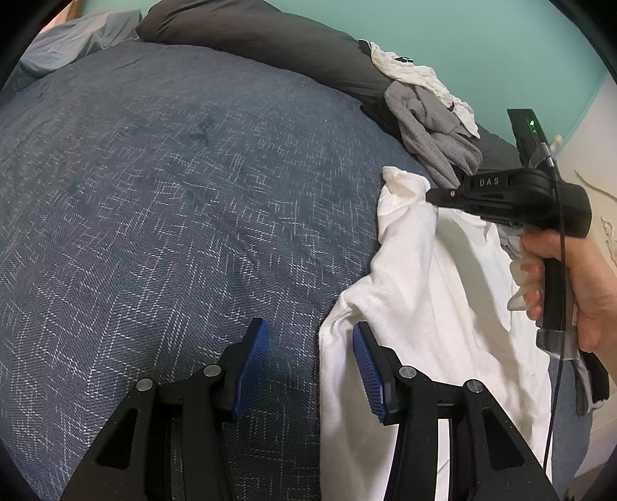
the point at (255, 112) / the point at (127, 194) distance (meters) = 0.187
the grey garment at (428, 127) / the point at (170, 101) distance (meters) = 0.529
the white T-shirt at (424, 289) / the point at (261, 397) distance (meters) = 0.125
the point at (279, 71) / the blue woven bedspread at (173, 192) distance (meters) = 0.477
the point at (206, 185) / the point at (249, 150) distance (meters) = 0.065
